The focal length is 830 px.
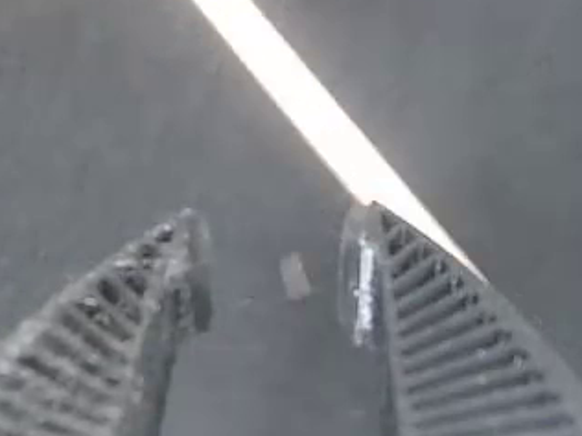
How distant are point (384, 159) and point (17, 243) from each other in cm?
8.0

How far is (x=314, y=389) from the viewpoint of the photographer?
180 mm

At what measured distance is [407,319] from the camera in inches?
4.30

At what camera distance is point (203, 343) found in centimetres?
17.6

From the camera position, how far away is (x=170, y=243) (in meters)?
0.126

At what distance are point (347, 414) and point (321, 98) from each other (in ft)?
0.223

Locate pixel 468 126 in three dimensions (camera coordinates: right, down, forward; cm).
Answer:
(4.1, -2.1, 19.2)

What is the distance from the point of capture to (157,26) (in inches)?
7.00

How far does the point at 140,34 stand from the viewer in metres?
0.177

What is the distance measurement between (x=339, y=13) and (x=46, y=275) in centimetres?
8.5

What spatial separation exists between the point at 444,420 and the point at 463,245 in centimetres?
10.0

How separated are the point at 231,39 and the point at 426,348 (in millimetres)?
99

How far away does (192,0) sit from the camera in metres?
0.180

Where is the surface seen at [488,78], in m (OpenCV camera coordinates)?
(0.047, -0.033, 0.194)

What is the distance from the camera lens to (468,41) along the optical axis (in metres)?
0.194

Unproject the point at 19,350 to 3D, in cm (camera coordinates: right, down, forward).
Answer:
(-3.2, 1.5, 10.1)

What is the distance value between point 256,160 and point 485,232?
0.055 meters

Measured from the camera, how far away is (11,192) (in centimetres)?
16.9
